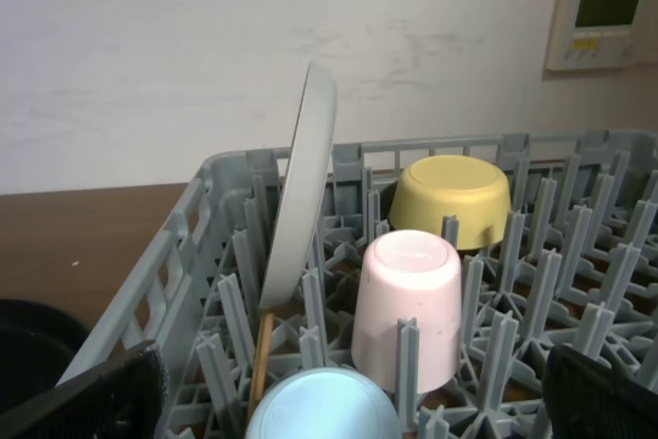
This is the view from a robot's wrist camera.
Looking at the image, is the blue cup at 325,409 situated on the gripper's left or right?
left
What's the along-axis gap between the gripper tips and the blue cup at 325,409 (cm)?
4.0 cm
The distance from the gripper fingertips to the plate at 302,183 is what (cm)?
14.7 cm
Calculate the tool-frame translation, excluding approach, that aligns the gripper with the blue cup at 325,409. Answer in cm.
left: 1.1 cm, then down: 6.4 cm
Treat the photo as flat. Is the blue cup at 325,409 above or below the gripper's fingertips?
below
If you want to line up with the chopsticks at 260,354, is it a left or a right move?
left
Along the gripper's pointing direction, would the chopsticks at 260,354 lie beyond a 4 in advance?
yep
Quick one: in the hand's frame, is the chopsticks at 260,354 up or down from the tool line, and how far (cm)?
down: 13.9 cm
